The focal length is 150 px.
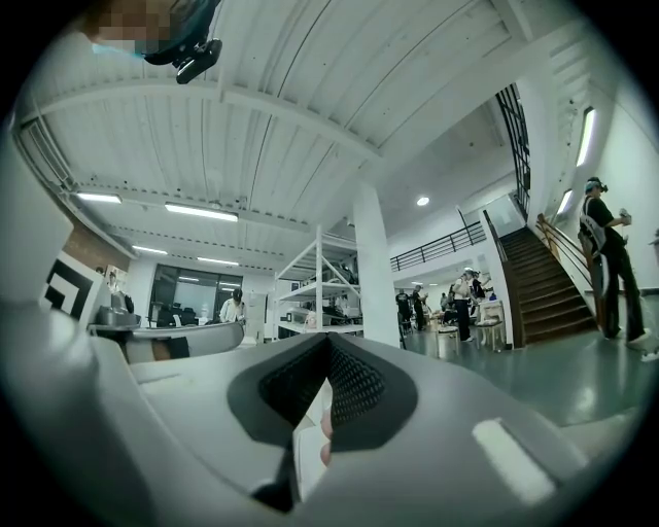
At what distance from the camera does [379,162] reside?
1.566 m

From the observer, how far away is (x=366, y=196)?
1.744 m

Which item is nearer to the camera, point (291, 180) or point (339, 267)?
point (339, 267)

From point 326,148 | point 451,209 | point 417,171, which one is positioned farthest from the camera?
point 451,209

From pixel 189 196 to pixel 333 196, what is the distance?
2.456m

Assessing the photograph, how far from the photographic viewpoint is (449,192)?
18.045 ft

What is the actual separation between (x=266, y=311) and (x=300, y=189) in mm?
4682

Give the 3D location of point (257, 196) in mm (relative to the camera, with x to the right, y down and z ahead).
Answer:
(-1159, -995, 2278)

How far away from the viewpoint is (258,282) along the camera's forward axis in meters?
5.459

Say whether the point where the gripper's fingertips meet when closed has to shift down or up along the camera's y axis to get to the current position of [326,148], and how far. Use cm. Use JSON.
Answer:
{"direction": "up", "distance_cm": 133.3}

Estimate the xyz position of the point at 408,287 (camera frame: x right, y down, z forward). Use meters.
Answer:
(3.725, 1.424, 6.880)

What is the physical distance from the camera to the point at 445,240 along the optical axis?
223.65 inches

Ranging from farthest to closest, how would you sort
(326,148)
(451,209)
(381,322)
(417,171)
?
(451,209) > (417,171) > (326,148) > (381,322)

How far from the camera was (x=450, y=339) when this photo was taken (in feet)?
9.545

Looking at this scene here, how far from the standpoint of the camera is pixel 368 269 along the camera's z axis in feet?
4.897

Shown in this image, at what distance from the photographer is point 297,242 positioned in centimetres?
380.0

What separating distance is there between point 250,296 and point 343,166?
520.2cm

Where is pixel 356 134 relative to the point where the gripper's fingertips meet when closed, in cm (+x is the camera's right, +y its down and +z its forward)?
(29.9, -140.2, 131.7)

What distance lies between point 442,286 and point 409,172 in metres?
4.776

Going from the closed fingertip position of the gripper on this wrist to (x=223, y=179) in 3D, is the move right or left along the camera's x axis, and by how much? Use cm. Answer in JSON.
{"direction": "left", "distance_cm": 152.5}

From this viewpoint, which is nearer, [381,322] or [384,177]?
[381,322]

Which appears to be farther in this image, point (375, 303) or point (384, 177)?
point (384, 177)

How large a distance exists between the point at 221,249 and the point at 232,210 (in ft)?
7.084

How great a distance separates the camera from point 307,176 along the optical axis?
2.002m

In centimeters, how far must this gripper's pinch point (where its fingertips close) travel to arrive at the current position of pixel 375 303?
135.0

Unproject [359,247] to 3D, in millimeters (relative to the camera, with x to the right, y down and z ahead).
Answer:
(320, -111, 1647)

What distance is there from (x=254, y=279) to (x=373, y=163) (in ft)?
17.665
